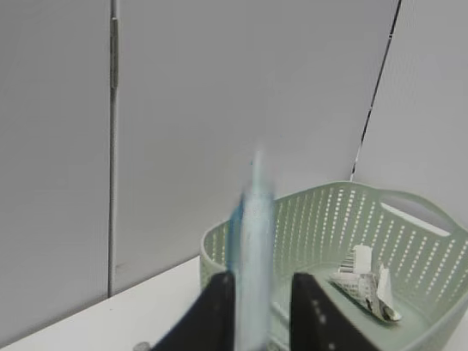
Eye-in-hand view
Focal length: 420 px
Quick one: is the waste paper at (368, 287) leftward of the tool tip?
Nope.
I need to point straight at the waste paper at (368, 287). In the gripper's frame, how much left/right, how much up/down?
Shift 4 inches right and 6 inches down.
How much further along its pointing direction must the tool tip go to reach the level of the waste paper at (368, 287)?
9 inches more.
